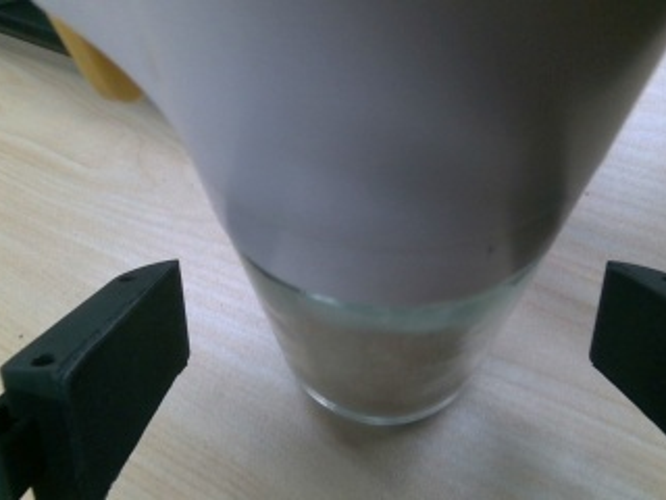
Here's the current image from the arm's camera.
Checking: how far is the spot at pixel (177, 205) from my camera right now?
15.8 cm.

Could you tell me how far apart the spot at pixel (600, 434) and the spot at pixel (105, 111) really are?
20.6 cm.

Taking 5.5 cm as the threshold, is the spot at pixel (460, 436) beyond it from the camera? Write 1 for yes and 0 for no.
1

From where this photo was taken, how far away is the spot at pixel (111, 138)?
17.9 cm.

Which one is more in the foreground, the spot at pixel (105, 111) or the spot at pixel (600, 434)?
The spot at pixel (600, 434).

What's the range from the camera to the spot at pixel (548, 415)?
11.1 cm.

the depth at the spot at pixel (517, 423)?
11.0 cm.

